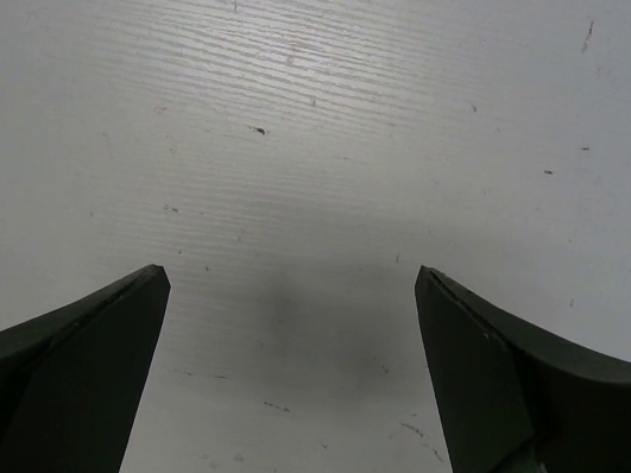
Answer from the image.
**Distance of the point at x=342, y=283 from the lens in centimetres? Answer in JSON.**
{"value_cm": 25.3}

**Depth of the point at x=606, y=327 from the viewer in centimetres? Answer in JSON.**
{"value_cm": 25.9}

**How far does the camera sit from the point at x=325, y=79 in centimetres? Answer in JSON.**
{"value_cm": 23.2}

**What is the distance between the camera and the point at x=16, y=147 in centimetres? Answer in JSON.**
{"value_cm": 23.7}

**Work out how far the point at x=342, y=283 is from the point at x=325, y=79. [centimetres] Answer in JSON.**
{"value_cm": 10.7}

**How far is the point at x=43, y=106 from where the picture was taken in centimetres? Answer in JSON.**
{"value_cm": 23.3}

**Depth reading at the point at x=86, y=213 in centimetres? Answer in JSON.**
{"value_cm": 24.4}

